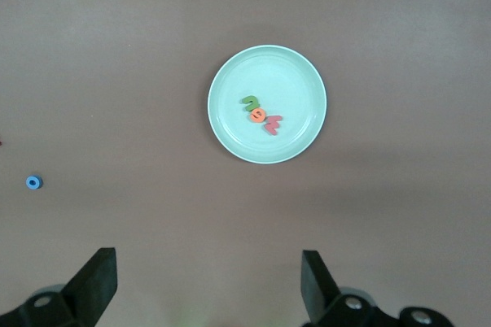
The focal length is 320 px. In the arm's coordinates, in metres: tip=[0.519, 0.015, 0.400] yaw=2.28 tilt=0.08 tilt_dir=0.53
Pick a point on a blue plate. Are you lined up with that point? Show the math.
Blue plate: at (274, 74)
Where the gripper would land: (227, 134)
Gap right in the image ≈ 0.082 m
Gap up in the image ≈ 0.101 m
Image right, in the arm's axes = (cos(yaw), sin(yaw)) = (cos(2.28), sin(2.28)) = (-0.651, 0.759)
Image up, in the arm's axes = (-sin(yaw), cos(yaw)) = (-0.759, -0.651)
Move = gap right * image right + gap up * image up = 0.082 * (-0.651, 0.759) + 0.101 * (-0.759, -0.651) = (-0.130, -0.004) m
New position = tip + move = (0.519, 0.015) + (-0.130, -0.004) = (0.389, 0.011) m
Length of the move = sqrt((-0.130)^2 + (-0.004)^2) = 0.130 m
Lined up (within 0.02 m)? 0.130 >= 0.02, so no
